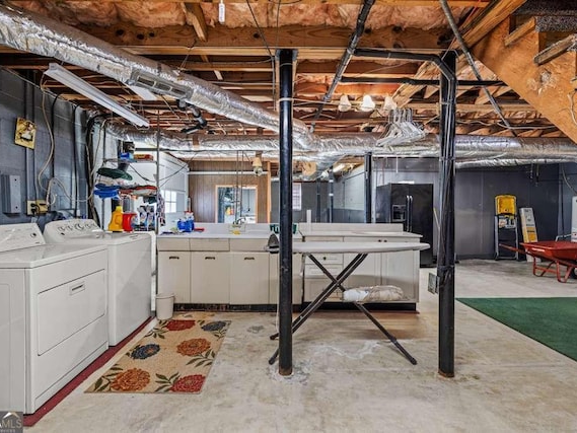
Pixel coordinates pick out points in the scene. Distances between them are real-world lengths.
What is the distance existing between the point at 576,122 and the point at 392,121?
239 cm

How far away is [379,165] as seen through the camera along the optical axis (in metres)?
6.98

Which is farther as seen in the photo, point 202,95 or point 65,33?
point 202,95

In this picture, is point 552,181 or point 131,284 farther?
point 552,181

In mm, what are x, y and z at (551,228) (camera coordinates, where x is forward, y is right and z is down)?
(7223, 6015, 279)

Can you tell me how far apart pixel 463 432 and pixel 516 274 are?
5.08 meters

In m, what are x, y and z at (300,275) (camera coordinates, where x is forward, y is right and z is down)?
(3.55, 0.14, 0.67)

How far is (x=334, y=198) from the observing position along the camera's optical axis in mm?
11001

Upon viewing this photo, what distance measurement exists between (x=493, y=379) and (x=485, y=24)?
2.38 metres

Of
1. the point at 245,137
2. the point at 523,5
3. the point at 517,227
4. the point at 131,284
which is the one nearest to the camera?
the point at 523,5

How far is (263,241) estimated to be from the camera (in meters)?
3.53

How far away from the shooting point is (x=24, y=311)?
1711mm

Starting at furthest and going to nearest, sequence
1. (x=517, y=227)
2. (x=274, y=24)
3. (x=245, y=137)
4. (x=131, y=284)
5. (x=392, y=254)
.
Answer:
(x=517, y=227) → (x=245, y=137) → (x=392, y=254) → (x=131, y=284) → (x=274, y=24)

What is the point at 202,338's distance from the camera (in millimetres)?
2828

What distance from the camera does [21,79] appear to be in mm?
2699

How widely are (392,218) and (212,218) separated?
16.6 feet

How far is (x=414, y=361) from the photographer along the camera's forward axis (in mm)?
2407

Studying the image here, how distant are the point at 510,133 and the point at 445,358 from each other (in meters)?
4.86

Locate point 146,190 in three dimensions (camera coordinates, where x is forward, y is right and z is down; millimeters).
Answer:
(3370, -1558, -289)

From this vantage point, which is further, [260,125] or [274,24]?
[260,125]

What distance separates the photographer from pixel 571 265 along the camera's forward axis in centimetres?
496

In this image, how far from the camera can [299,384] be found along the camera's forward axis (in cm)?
210

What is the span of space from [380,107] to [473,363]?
114 inches
